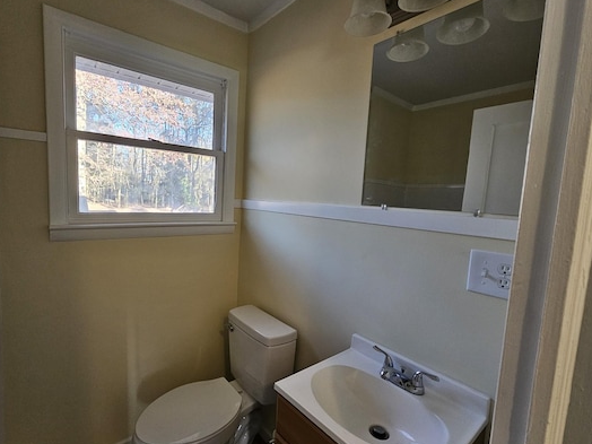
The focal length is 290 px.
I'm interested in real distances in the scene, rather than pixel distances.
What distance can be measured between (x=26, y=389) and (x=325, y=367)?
51.7 inches

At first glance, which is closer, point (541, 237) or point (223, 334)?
point (541, 237)

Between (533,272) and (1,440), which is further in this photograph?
(1,440)

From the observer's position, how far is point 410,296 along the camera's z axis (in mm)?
1084

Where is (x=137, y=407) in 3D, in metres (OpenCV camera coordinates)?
(-0.86, 1.00, 1.51)

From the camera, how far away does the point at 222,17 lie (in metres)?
1.62

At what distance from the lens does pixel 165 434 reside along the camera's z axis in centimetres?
114

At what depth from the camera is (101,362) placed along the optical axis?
4.50 feet

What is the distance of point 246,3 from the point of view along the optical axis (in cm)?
155

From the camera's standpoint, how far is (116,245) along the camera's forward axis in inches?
54.1

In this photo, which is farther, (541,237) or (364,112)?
(364,112)

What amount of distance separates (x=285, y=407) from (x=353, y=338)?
0.41m

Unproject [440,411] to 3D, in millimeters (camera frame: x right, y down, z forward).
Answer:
(444, 595, 949)

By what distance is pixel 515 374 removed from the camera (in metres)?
0.38

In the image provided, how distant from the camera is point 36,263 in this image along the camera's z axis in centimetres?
117

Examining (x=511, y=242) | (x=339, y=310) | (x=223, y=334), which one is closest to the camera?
(x=511, y=242)

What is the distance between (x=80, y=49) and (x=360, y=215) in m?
1.44

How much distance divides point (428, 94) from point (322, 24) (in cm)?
63

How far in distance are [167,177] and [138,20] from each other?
2.47ft

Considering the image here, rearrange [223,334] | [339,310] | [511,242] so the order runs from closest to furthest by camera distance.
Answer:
[511,242]
[339,310]
[223,334]

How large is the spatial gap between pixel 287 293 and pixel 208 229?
1.96 ft

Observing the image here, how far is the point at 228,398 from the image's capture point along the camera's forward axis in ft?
4.47

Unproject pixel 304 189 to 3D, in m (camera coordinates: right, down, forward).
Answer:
(0.03, -0.16, 1.46)
